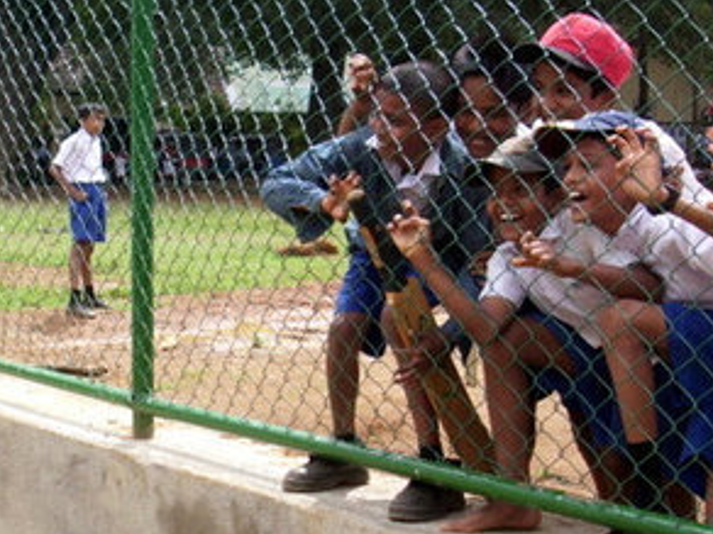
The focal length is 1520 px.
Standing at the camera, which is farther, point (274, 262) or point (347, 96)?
point (274, 262)

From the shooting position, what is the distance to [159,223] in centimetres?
387

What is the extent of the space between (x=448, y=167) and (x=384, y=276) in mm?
278

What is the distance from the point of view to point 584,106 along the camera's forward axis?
3051 millimetres

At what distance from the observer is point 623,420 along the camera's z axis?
9.15 feet

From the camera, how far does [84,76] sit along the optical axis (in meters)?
4.63

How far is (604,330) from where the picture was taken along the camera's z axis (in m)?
2.82

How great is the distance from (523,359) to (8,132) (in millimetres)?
2667

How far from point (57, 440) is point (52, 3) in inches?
57.1

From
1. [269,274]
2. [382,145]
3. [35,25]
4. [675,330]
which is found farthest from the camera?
[269,274]

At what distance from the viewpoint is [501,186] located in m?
3.03

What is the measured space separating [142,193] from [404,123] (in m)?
0.81

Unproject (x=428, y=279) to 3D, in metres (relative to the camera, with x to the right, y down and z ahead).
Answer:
(0.14, 0.02, 2.96)

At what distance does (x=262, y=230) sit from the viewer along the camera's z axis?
3.96 meters

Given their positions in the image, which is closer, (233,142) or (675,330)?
(675,330)

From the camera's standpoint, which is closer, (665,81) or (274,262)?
(665,81)

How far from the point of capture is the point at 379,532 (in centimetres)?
289

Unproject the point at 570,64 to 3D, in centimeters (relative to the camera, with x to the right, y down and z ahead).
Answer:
(42, -40, 301)

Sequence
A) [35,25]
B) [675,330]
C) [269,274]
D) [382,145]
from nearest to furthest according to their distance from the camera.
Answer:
[675,330]
[382,145]
[35,25]
[269,274]

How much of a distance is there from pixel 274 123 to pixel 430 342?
2.39 ft

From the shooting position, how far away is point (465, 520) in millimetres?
2882

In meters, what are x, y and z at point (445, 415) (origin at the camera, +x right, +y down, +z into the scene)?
(0.19, 0.31, 3.22)

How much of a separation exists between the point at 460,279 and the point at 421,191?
21 cm
